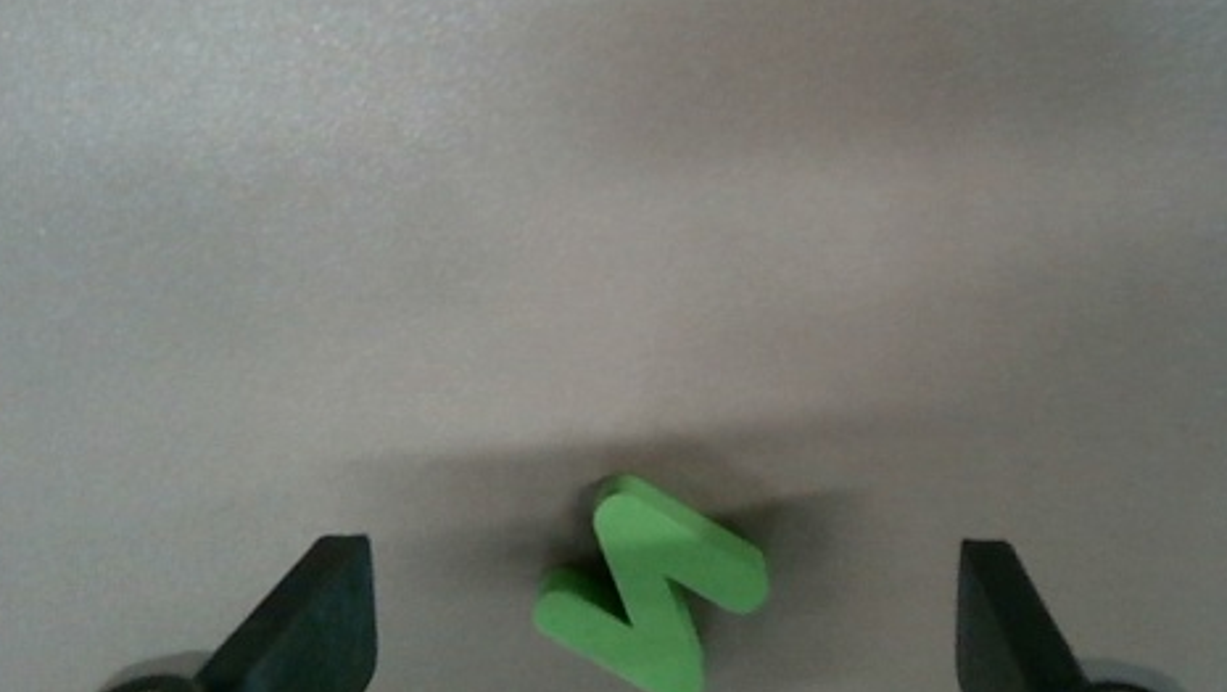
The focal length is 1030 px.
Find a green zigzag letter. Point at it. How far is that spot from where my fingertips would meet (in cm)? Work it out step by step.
Where the fingertips would meet: at (664, 598), depth: about 16.4 cm
Green zigzag letter: at (658, 542), depth: about 16.9 cm
Ahead = object depth - fingertip depth = 16.9 - 16.4 = 0.5 cm
Right of the fingertips: about -0.1 cm
Down from the fingertips: about -0.8 cm
Total distance = sqrt(ahead^2 + right^2 + down^2) = sqrt(0.5^2 + (-0.1)^2 + (-0.8)^2) = 0.9 cm
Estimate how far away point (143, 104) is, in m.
0.17
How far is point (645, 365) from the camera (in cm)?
17.2
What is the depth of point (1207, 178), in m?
0.17
